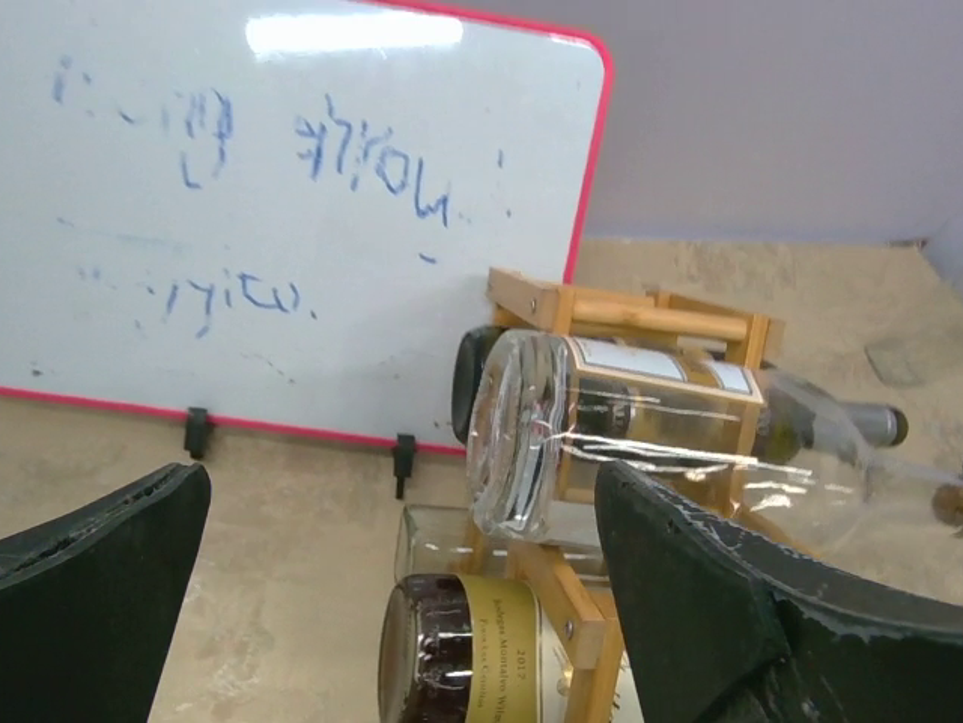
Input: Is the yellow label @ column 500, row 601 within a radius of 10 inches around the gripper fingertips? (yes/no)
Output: Yes
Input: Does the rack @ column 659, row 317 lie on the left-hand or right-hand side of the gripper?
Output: Right
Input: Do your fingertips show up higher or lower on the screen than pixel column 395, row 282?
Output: Lower
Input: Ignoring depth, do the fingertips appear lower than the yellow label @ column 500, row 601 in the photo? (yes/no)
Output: No
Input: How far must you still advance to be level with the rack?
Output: 6 inches
